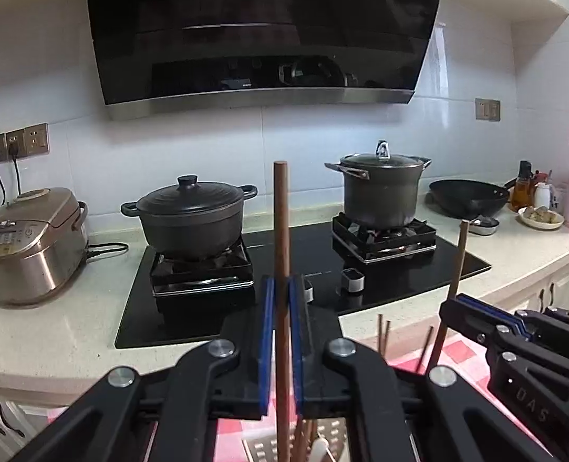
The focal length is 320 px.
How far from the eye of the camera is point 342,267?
2.373 feet

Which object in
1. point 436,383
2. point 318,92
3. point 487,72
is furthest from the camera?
point 487,72

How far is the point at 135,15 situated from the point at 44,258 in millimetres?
576

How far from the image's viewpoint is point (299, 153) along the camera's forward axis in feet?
3.265

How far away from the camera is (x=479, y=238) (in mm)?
814

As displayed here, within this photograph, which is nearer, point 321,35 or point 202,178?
point 321,35

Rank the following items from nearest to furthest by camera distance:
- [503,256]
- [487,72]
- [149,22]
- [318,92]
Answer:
1. [149,22]
2. [503,256]
3. [318,92]
4. [487,72]

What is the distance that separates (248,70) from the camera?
74.3 centimetres

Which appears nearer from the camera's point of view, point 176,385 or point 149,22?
point 176,385

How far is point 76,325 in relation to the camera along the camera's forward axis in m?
0.525

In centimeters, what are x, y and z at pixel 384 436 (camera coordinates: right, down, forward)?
(1.9, 4.0, 5.1)

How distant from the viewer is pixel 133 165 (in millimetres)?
878

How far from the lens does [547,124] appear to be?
1.027 meters

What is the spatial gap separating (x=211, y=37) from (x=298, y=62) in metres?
0.233

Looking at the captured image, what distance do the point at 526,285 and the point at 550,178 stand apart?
2.550 feet

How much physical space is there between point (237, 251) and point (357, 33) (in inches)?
24.71

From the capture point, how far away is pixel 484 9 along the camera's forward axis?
3.159 ft

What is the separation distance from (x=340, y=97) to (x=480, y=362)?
30.27 inches

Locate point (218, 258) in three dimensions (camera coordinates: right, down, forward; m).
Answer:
(-0.138, 0.059, 0.676)

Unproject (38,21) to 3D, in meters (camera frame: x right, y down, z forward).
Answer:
(-0.771, -0.632, 0.626)

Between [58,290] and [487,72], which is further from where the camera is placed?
[487,72]

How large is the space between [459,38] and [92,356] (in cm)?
152.2

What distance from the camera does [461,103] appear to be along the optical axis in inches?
42.78
